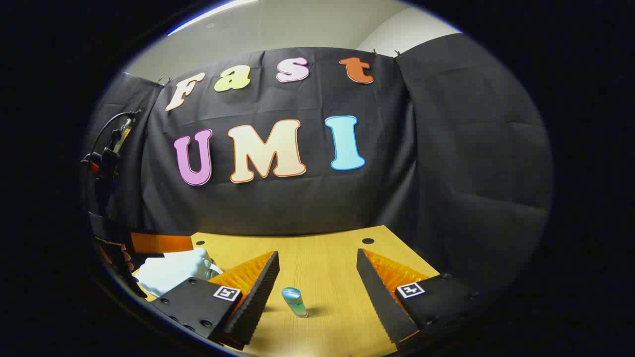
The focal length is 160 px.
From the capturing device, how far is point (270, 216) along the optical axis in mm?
747

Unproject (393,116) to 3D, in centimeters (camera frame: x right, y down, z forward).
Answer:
(44.4, -44.7, 78.8)

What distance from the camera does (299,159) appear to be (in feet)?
2.408

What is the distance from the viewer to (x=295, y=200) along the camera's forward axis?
742 mm

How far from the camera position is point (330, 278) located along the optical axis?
1.418 ft

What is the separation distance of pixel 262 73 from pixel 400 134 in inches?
36.48

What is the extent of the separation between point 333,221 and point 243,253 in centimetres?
46.9

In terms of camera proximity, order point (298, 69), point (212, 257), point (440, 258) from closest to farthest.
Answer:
point (212, 257) → point (440, 258) → point (298, 69)

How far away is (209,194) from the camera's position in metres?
0.701

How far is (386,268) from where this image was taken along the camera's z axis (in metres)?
0.103

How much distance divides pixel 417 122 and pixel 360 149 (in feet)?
1.537

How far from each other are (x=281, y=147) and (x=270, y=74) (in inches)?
21.87

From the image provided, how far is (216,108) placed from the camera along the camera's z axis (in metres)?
0.655

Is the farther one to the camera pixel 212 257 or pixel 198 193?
pixel 198 193

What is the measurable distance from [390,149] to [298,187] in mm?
542

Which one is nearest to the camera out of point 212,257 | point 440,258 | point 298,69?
point 212,257

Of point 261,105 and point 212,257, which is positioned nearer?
point 212,257

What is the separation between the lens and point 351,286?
1.245 ft

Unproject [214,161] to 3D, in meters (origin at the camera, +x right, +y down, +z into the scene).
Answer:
(-0.527, -0.126, 0.680)

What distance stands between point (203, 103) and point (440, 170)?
1.411 m

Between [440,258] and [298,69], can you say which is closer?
[440,258]

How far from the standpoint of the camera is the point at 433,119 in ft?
2.185

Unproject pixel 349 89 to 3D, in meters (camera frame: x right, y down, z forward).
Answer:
(0.185, -0.634, 0.775)
